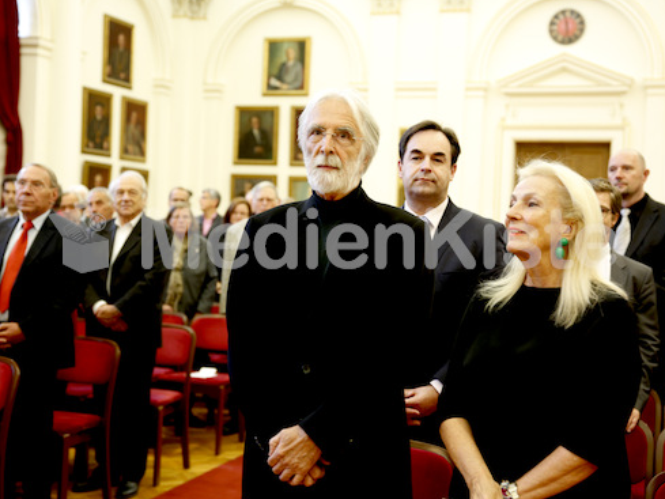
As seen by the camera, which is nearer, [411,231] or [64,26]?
[411,231]

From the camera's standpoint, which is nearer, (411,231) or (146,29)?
(411,231)

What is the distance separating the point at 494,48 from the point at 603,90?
77.8 inches

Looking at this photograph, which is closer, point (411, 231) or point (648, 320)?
point (411, 231)

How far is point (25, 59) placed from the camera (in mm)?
10984

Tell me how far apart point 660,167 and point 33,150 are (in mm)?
9754

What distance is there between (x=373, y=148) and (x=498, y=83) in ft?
36.5

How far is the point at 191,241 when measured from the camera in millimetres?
7576

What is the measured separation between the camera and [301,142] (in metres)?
2.51

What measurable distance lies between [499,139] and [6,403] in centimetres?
1063

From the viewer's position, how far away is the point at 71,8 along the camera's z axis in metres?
11.1

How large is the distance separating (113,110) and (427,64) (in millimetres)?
5538

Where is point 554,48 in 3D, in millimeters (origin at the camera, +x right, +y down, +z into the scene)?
(3777, -3430, 12759)

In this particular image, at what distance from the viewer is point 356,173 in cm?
240

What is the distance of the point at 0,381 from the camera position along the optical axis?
12.7ft

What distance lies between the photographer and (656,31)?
12.1 m

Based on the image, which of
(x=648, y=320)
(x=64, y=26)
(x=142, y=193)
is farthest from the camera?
(x=64, y=26)

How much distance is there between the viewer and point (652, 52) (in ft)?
39.8

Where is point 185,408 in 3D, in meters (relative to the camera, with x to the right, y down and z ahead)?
(-1.12, 1.21, 5.72)

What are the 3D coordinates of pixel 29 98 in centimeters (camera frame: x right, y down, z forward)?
(-446, -222, 1101)

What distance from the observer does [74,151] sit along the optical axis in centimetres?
1144

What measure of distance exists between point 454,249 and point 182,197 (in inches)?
241

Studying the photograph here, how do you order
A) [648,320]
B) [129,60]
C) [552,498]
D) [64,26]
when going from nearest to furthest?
[552,498], [648,320], [64,26], [129,60]
